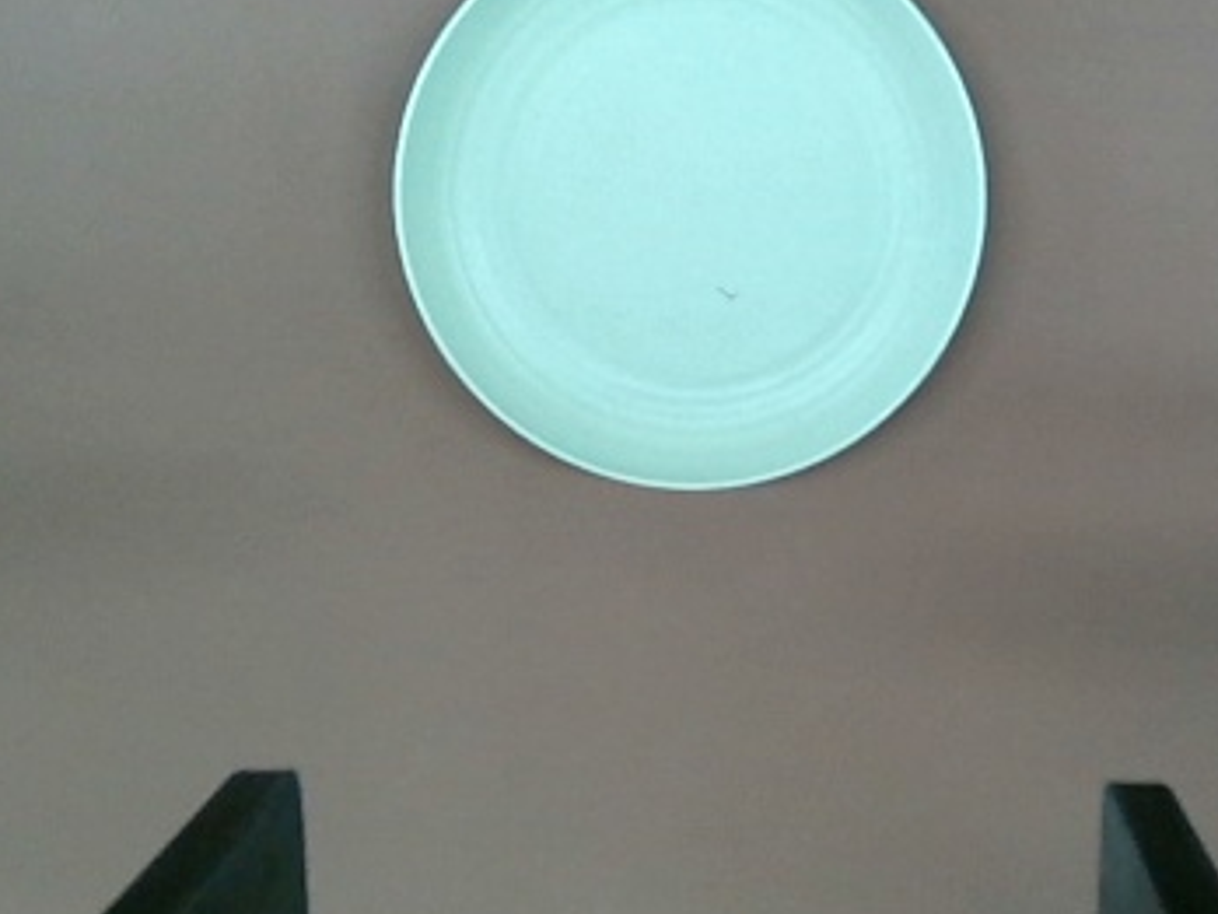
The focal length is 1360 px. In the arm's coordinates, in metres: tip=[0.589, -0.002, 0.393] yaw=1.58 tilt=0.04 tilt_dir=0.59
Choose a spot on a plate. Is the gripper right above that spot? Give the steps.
Plate: pixel (691, 187)
Going straight down, the gripper lands at: (743, 317)
Offset right in the picture ≈ -0.020 m
Offset up in the picture ≈ 0.053 m
Picture right, in the arm's axes = (cos(yaw), sin(yaw)) = (cos(1.58), sin(1.58)) = (-0.009, 1.000)
Picture up, in the arm's axes = (-sin(yaw), cos(yaw)) = (-1.000, -0.009)
Move = offset right × picture right + offset up × picture up = -0.020 × (-0.009, 1.000) + 0.053 × (-1.000, -0.009) = (-0.053, -0.020) m
Target = tip + move = (0.589, -0.002) + (-0.053, -0.020) = (0.536, -0.022) m
Distance to move = √((-0.053)² + (-0.020)²) = 0.057 m
Lined up (within 0.02 m)? 0.057 ≥ 0.02, so no
